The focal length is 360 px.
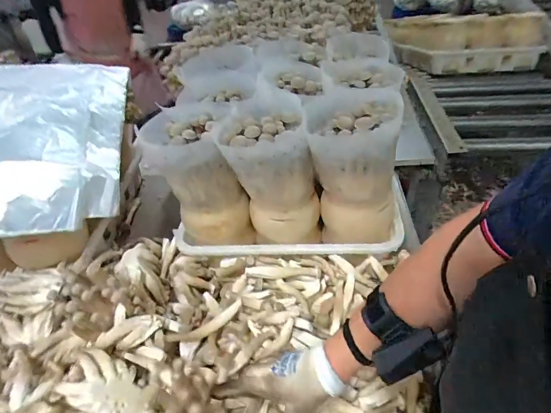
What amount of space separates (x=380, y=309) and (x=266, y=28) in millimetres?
841

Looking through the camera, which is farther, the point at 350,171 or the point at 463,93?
the point at 463,93

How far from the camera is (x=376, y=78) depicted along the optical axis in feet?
2.272

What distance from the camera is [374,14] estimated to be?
135.3 centimetres

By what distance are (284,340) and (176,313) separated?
0.225 metres

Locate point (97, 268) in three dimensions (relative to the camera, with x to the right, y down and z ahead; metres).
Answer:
(-0.283, 0.099, 0.578)

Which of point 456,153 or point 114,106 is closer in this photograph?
point 114,106

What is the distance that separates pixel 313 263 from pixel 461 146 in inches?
26.10

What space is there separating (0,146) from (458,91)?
1388mm

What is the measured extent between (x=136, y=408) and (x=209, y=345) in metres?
0.128

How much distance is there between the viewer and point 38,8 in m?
1.686

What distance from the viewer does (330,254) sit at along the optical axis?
0.678 metres

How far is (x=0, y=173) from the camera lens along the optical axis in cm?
54.1

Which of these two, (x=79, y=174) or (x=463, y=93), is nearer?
(x=79, y=174)

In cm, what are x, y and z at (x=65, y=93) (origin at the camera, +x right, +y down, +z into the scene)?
(-40.9, -22.0, 70.6)

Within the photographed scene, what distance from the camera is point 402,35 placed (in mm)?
1726

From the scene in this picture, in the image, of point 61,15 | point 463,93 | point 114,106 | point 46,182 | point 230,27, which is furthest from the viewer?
point 61,15

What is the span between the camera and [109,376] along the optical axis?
1.610 feet

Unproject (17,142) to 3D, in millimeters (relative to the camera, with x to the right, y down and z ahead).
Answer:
(-410, -102, 578)

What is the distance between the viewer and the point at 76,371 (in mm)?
509

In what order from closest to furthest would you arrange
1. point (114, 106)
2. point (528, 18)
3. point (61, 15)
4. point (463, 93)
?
point (114, 106)
point (463, 93)
point (528, 18)
point (61, 15)

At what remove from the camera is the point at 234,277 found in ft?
2.369

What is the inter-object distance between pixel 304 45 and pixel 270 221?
0.413 meters
